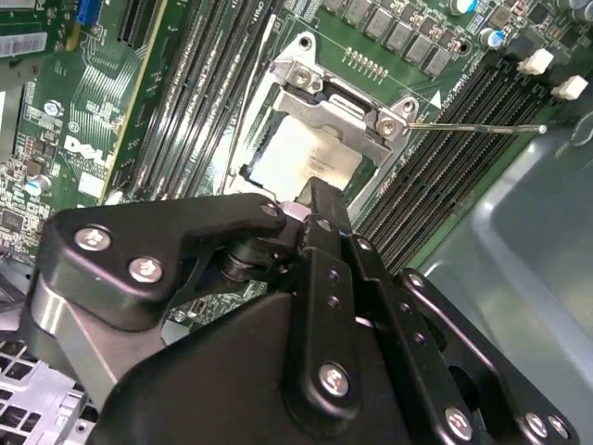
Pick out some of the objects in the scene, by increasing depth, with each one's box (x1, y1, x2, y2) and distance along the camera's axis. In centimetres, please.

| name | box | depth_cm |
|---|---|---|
| green motherboard | [0, 0, 593, 271] | 14.3 |
| white plastic connector | [518, 48, 554, 75] | 14.7 |
| white plastic connector | [551, 75, 588, 100] | 15.2 |
| metal lever rod | [218, 14, 277, 195] | 15.9 |
| black memory slot | [170, 0, 275, 196] | 16.0 |
| metal lever rod | [407, 122, 548, 134] | 17.7 |
| black memory slot | [360, 59, 549, 273] | 18.8 |

